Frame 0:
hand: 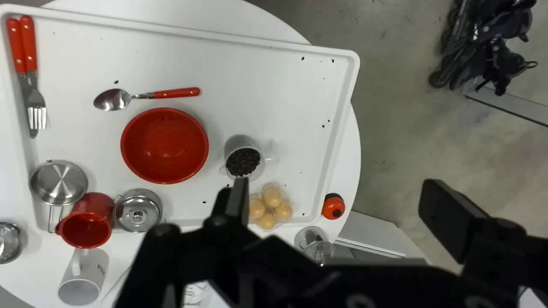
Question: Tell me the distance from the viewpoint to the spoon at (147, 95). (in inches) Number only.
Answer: 23.8

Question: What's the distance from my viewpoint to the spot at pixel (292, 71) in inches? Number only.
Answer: 26.0

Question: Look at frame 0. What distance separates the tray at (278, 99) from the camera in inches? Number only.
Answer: 26.7

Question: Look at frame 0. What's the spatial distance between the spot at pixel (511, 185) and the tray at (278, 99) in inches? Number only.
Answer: 89.1

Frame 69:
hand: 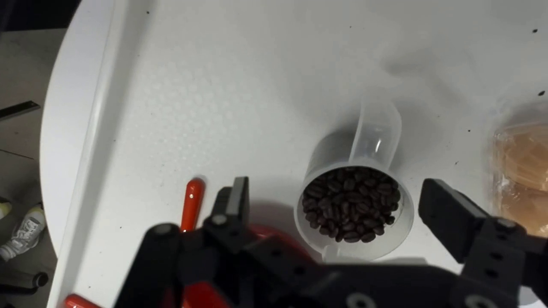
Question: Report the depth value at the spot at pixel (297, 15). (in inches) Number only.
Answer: 10.3

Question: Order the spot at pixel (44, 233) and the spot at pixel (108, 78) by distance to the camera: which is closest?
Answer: spot at pixel (108, 78)

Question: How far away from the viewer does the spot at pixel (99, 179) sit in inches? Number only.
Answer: 13.9

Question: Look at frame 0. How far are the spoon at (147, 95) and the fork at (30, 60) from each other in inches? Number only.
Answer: 7.5

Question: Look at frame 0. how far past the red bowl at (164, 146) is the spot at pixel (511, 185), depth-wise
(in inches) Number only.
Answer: 60.8

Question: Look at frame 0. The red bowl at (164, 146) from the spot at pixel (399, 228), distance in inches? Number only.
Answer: 74.2

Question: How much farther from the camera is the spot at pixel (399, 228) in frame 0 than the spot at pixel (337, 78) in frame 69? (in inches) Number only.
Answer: 72.2

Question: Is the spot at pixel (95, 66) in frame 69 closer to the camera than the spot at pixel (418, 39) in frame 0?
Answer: Yes

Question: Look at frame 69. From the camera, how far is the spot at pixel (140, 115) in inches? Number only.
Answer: 12.6

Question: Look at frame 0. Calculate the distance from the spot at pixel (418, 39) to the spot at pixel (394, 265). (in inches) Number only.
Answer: 65.8

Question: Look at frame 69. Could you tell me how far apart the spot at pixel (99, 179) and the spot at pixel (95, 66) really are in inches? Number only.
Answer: 4.9

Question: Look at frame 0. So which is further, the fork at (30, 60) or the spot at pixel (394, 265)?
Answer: fork at (30, 60)

